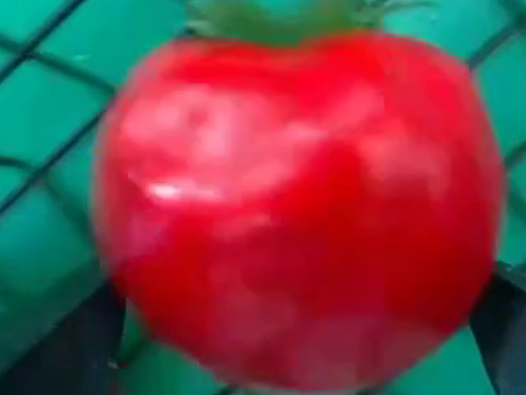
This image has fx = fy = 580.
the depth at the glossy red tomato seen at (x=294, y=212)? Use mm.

75 millimeters.

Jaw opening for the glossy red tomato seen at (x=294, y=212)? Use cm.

6.1 centimeters.

